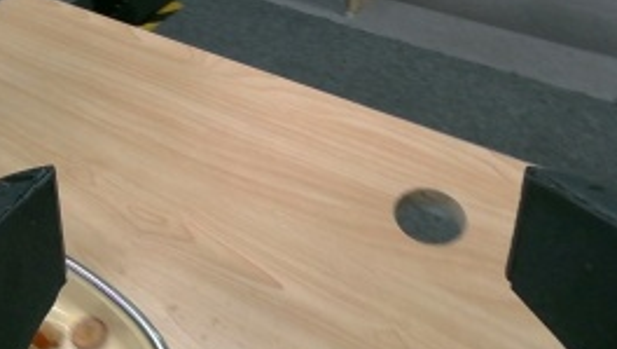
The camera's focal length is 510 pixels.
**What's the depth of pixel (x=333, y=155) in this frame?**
About 41.4 cm.

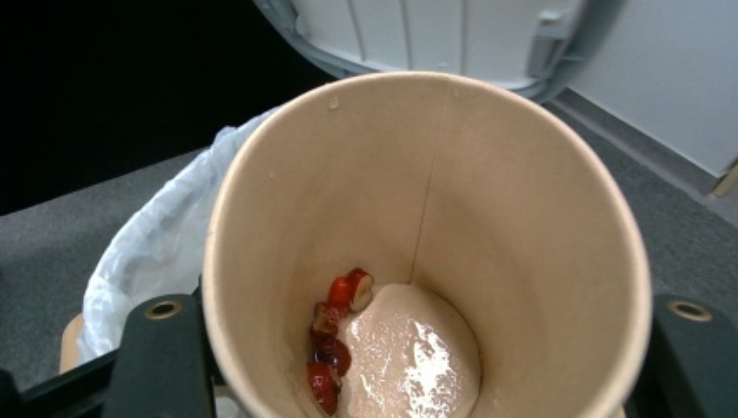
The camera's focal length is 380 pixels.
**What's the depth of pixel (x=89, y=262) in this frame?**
About 122.6 cm.

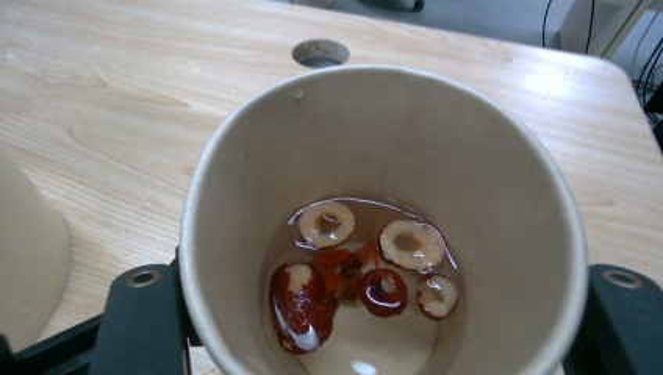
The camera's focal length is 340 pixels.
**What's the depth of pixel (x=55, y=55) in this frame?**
About 27.8 cm.

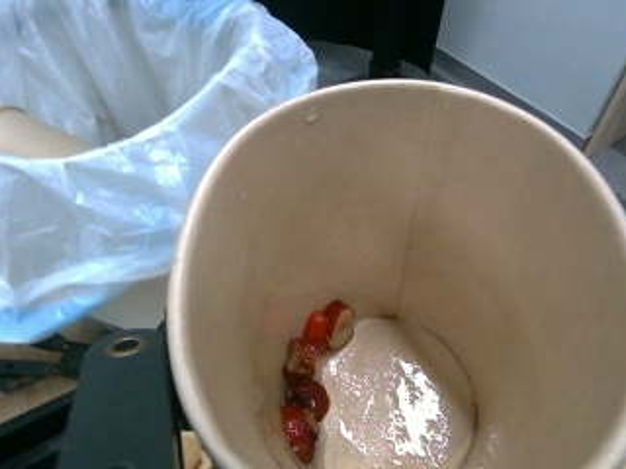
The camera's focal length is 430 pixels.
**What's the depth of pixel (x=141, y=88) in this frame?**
About 36.6 cm.

